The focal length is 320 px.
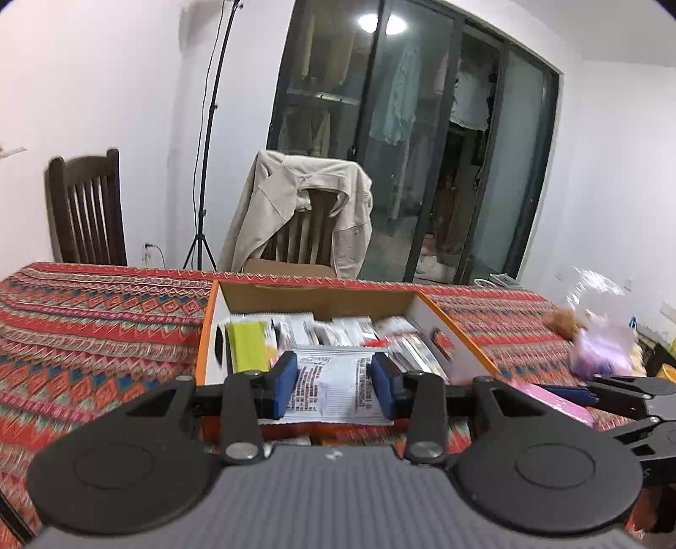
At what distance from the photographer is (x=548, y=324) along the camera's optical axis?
632mm

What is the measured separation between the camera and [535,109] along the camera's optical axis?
6.595 feet

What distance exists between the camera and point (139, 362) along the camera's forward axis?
0.329 m

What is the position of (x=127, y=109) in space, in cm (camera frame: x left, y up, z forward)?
(79.3, 65.6, 87.7)

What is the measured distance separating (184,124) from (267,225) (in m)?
0.958

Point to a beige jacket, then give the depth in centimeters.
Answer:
(273, 202), 118.8 centimeters

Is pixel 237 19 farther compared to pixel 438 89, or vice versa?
pixel 438 89

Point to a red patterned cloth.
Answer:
(85, 321)

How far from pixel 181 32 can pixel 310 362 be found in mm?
1881

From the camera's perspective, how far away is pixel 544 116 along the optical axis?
2.030 m

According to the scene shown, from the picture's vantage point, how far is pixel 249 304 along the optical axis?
45.0 centimetres

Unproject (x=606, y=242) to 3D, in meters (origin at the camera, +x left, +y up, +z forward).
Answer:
(-2.215, 0.318, 1.859)

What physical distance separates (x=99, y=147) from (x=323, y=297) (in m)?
0.921

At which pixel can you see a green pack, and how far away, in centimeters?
[249,346], 35.5 centimeters

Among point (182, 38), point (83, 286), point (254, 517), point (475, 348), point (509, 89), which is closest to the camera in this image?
point (254, 517)

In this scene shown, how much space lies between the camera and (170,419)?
66mm

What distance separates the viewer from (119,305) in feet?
1.404

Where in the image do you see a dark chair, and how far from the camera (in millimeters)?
(85,207), 682 millimeters

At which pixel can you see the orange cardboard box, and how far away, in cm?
(207,334), 31.1 cm

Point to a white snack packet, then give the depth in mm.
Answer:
(336, 395), 126 mm

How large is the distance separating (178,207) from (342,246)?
3.537 ft

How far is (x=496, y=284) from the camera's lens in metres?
2.254

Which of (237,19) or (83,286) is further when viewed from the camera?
(237,19)
